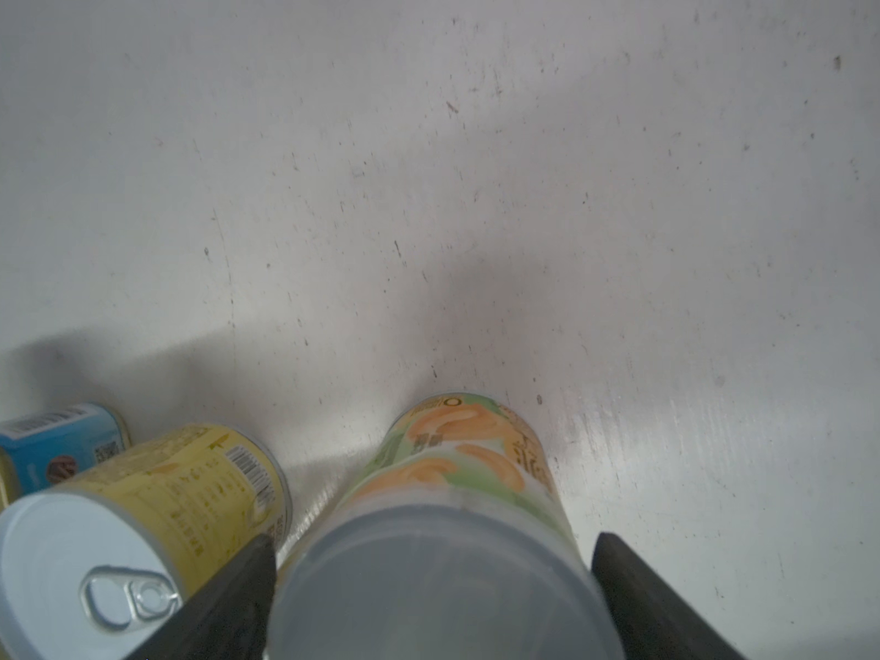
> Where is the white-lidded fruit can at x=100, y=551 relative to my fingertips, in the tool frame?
4.2 inches left, 0.8 inches down and 0.7 inches forward
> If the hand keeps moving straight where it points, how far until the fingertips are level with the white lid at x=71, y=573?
0.7 inches
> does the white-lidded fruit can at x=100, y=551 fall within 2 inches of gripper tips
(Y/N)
N
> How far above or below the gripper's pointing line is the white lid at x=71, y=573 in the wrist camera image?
1.2 inches down
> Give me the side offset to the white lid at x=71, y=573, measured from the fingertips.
4.7 inches left
